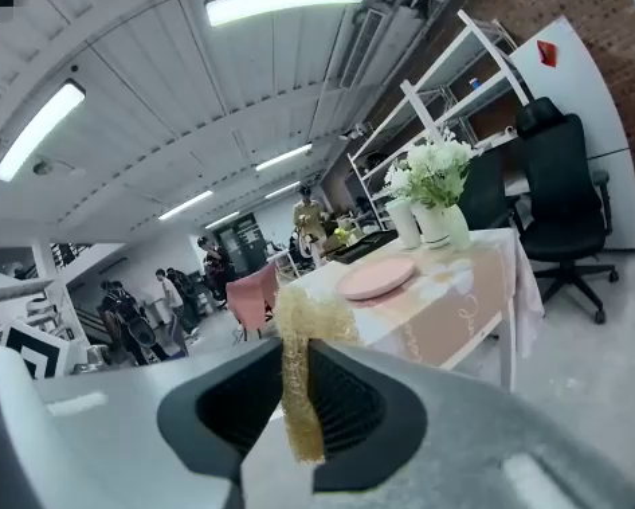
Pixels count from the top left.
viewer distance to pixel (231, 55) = 1.34 metres.
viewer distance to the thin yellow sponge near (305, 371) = 0.11 metres.
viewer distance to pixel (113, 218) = 2.65 metres.
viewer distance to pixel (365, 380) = 0.07 metres.
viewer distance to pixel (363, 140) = 3.35 metres.
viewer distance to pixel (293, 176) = 4.94 metres.
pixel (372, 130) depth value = 2.93 metres.
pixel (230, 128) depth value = 2.26 metres.
